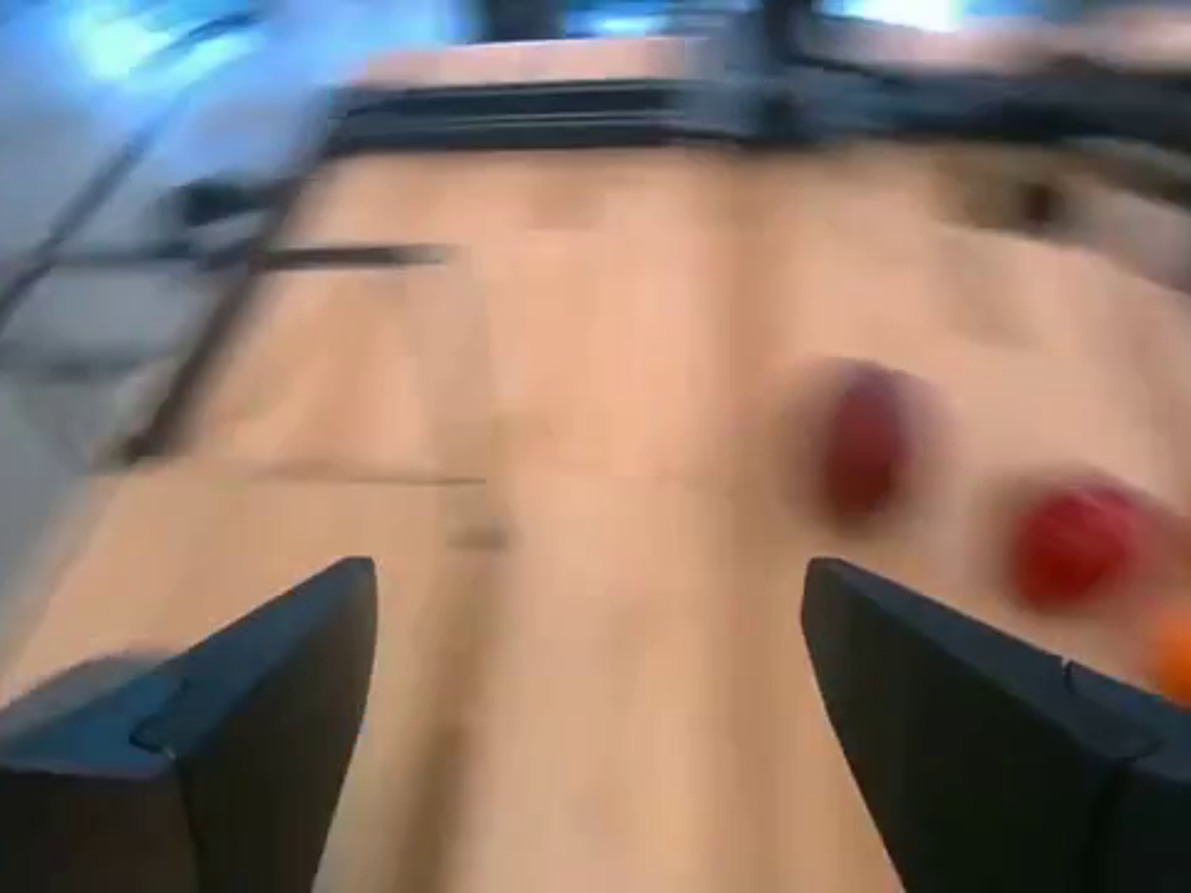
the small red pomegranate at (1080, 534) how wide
6.1 centimeters
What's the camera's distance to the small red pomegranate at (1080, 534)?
33.1 centimeters
